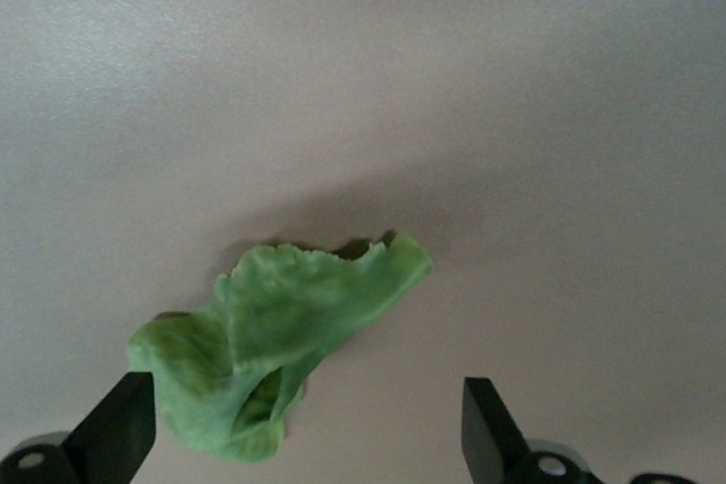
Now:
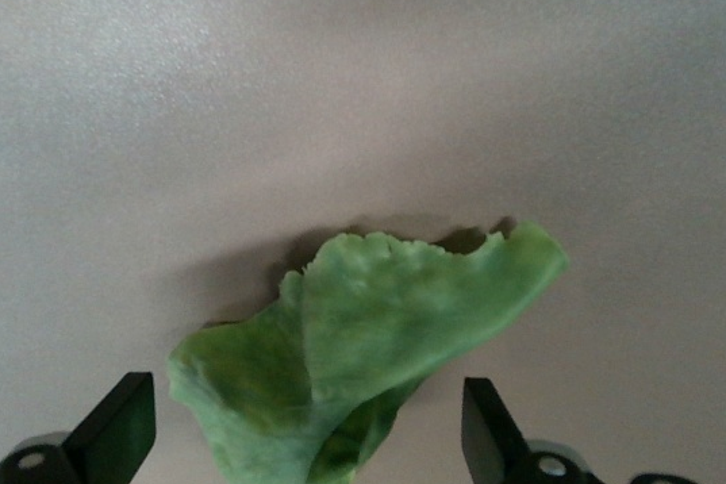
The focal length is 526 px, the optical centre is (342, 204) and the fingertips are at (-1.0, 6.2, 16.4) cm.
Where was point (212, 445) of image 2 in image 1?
[164, 413]
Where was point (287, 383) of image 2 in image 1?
[217, 360]
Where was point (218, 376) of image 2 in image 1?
[165, 357]
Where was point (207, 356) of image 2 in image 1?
[158, 341]
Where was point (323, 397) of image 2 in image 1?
[241, 370]
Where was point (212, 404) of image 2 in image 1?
[161, 380]
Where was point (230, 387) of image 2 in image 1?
[174, 365]
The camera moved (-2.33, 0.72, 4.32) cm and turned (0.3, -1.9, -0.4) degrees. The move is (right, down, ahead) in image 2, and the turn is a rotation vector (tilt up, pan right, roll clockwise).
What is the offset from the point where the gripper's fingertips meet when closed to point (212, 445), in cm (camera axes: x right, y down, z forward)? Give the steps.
Same point in image 1: (164, 413)
Lens distortion: small
With the camera's turn undone = (164, 413) rotated by (-0.3, 1.9, 0.4) degrees = (181, 413)
Disparity in y = 413 - 445 = -32 px
Pixels from centre = 413 - 204 = 209 px
Depth = (focal length × move down - pixels from centre × move ahead) / disparity = (526 × 0.72 - 209 × 4.32) / (-32) = (378.72 - 902.88) / (-32) = -524.16 / (-32) = 16.4 cm
Right of the camera = (x - centre x) × depth / focal length = (212 - 342) × 16.4 / 526 = -4.1 cm
Down from the camera = (y - centre y) × depth / focal length = (445 - 204) × 16.4 / 526 = 7.5 cm
From the fingertips = (right, down, depth) - fingertips = (-4.1, 7.5, 16.4) - (-1.0, 6.2, 16.4) = (-3.1, 1.3, 0.0) cm
Would the fingertips close on that exact spot? maybe
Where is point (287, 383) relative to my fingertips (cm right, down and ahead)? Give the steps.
Same point in image 1: (217, 360)
Lens distortion: small
With the camera's turn undone = (217, 360) rotated by (-0.3, 1.9, 0.4) degrees = (234, 361)
Disparity in x = 234 - 287 = -53 px
Pixels from centre = 234 - 342 = -108 px
Depth = (focal length × move right - pixels from centre × move ahead) / disparity = (526 × (-2.33) - (-108) × 4.32) / (-53) = (-1225.58 - (-466.56)) / (-53) = -759.02 / (-53) = 14.3 cm
Right of the camera = (x - centre x) × depth / focal length = (287 - 342) × 14.3 / 526 = -1.5 cm
Down from the camera = (y - centre y) × depth / focal length = (383 - 204) × 14.3 / 526 = 4.9 cm
From the fingertips = (right, down, depth) - fingertips = (-1.5, 4.9, 14.3) - (-1.0, 6.2, 16.4) = (-0.5, -1.3, -2.1) cm
Would the fingertips close on that exact spot? maybe
